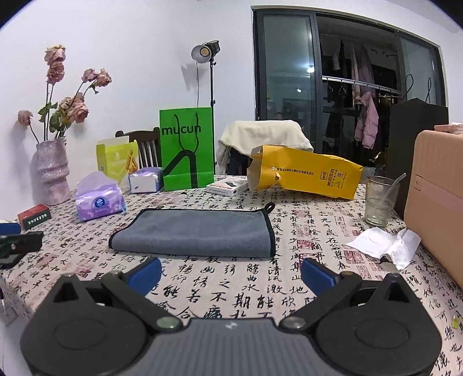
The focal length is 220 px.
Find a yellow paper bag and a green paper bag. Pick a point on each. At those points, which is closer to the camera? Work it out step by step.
Yellow paper bag: pixel (333, 176), depth ≈ 55.9 cm
Green paper bag: pixel (187, 143), depth ≈ 66.8 cm
Comparison: 55.9 < 66.8
Answer: yellow paper bag
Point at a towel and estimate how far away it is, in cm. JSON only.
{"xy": [243, 136], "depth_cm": 148.6}
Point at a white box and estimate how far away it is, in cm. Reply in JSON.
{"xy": [232, 186], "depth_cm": 66.3}
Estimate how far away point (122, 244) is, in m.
0.348
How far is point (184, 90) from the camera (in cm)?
175.9
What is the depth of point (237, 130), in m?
1.493
